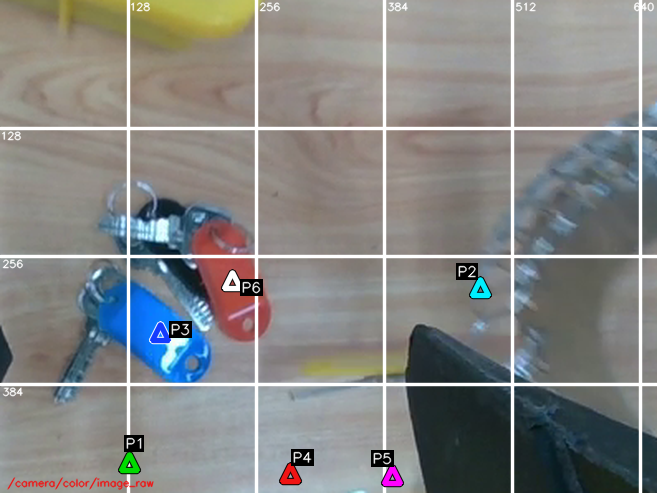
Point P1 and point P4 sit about 64 millimetres from each other.
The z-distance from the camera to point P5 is 297 millimetres.
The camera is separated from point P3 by 262 millimetres.
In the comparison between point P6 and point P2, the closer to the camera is point P6.
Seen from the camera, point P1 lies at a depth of 259 millimetres.
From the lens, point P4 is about 282 millimetres away.
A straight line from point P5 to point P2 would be 89 millimetres long.
